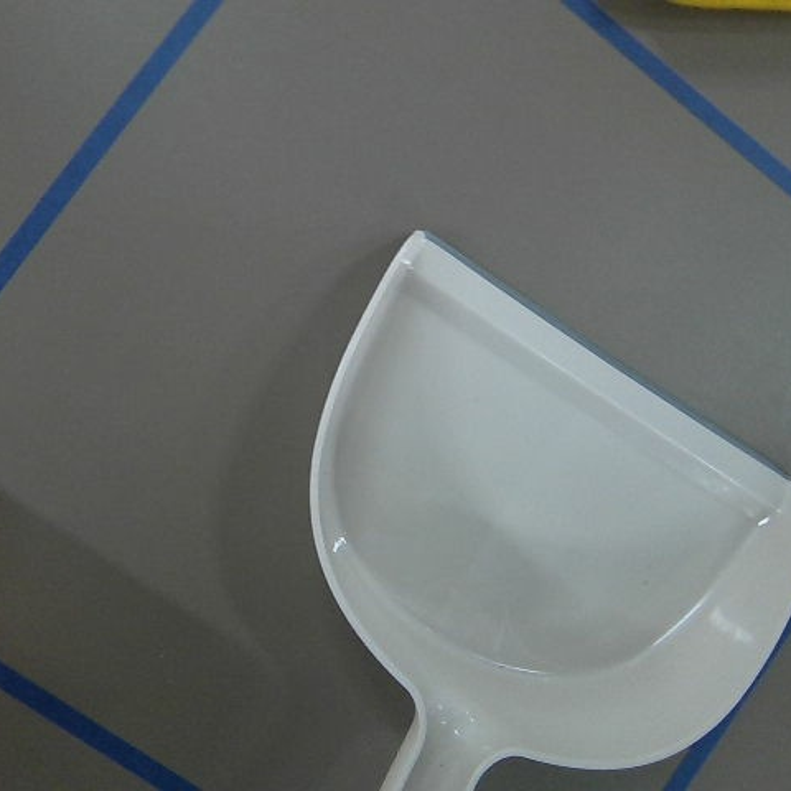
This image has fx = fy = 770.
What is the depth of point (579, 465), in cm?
36.1
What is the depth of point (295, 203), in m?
0.343
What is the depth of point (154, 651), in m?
0.342
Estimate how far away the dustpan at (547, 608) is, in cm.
34.9
